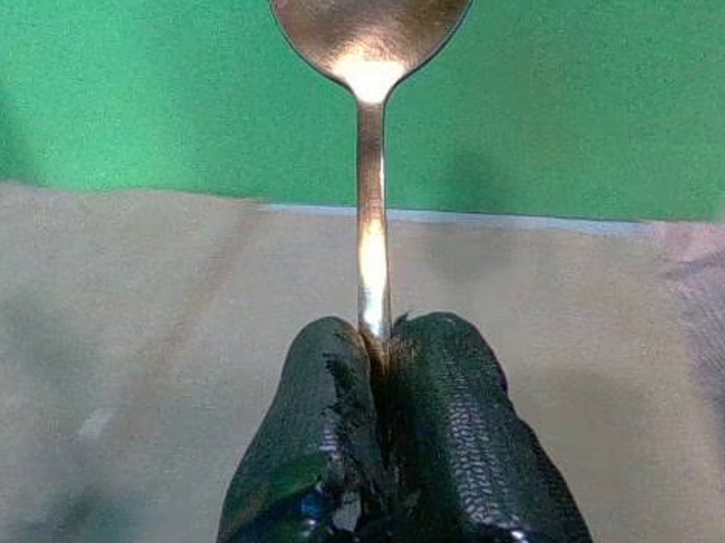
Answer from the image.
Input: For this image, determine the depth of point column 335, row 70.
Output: 118 mm
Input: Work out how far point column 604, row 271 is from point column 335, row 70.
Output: 216 mm
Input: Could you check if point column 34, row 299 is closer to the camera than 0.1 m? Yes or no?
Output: No
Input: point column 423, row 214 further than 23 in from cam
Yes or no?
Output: No
